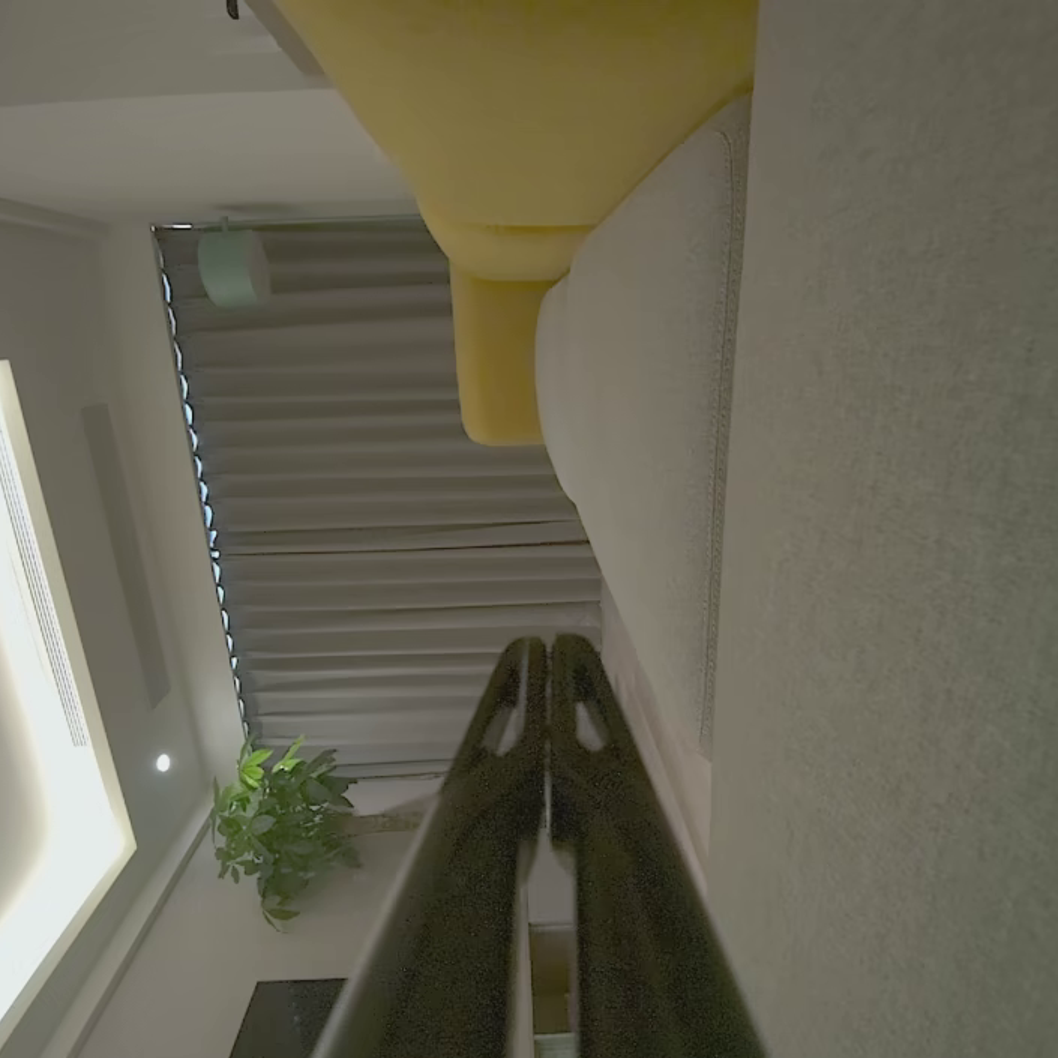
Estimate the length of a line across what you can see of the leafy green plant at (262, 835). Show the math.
Actual span ~ 71.1 cm
Opposite edges: (219, 870), (337, 775)
Apparent span = sqrt((337 - 219)**2 + (870 - 775)**2) = 151 px
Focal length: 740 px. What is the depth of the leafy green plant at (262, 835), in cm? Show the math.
Distance = focal length * actual span / apparent span = 740 * 71.1 / 151 = 348.4 cm
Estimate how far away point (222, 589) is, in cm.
389.3
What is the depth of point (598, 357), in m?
0.972
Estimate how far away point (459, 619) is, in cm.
397.0
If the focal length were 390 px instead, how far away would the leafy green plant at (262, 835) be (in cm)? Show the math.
Distance = focal length * actual span / apparent span = 390 * 71.1 / 151 = 183.6 cm
